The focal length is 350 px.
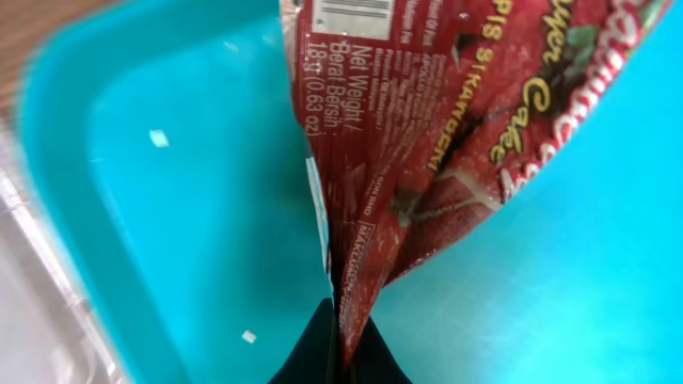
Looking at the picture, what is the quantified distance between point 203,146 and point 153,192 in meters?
0.030

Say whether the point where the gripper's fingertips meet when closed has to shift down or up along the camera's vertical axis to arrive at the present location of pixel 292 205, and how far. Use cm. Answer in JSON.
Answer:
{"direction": "up", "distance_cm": 2.9}

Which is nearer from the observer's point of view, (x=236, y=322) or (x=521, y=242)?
(x=521, y=242)

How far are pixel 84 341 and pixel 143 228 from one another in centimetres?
7.7

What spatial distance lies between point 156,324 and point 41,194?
0.229 ft

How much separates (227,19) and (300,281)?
0.095 meters

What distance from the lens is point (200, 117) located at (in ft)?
0.399

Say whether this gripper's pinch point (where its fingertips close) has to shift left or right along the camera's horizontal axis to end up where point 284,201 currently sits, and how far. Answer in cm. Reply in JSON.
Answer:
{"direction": "left", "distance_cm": 2.0}

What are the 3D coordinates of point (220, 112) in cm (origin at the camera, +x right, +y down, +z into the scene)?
(-4.2, -2.8, 12.0)

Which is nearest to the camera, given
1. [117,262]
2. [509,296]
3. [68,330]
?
[509,296]

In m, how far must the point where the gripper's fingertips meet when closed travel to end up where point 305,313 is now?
0.048

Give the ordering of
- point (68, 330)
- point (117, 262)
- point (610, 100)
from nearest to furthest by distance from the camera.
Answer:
point (610, 100), point (117, 262), point (68, 330)

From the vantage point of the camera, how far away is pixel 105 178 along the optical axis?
0.447ft

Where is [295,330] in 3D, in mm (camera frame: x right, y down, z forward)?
(-20, 57, 143)

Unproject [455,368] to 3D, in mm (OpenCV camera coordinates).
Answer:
(44, 69, 135)

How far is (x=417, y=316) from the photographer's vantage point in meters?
0.131

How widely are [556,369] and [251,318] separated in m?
0.120

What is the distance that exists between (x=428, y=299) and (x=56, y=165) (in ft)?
0.488

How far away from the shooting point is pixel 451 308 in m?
0.127

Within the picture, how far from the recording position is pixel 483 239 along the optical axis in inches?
4.61

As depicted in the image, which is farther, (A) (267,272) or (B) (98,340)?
(B) (98,340)

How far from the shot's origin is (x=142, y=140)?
0.128 metres

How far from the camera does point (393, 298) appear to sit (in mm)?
130

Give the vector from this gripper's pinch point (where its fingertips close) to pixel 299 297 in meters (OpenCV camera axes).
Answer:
(-0.016, 0.007, 0.042)

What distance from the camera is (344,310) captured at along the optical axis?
0.265 ft

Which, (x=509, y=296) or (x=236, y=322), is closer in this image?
(x=509, y=296)

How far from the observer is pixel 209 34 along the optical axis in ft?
0.366
